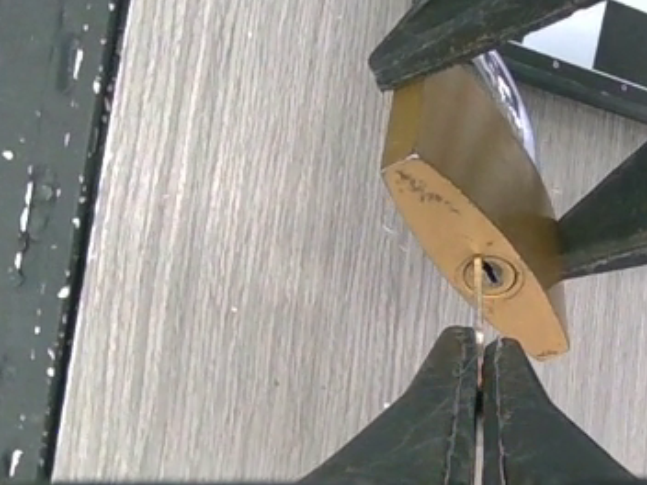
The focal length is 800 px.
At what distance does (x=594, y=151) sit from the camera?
37.0 centimetres

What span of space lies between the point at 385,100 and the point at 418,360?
11.7 centimetres

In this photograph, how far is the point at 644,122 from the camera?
0.356 m

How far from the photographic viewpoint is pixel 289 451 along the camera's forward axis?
1.131ft

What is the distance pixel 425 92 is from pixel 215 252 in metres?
0.185

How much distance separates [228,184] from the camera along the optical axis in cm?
34.6

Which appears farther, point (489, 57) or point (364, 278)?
point (364, 278)

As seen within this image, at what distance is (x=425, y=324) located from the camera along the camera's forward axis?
1.165 feet

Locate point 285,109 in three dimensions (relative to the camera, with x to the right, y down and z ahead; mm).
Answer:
(-14, -57, 350)

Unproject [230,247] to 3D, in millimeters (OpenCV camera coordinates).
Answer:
(-36, 2, 345)

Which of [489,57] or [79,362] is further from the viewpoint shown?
[79,362]

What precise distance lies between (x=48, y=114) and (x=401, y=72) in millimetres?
200

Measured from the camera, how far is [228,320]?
0.343m

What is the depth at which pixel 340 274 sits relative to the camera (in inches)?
13.80

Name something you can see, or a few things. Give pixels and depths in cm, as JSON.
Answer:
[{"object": "keyhole", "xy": [495, 274], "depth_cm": 17.4}]

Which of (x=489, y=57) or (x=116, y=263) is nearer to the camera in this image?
(x=489, y=57)

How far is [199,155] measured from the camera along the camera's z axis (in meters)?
0.345

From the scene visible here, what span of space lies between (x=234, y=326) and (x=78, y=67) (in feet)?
0.389
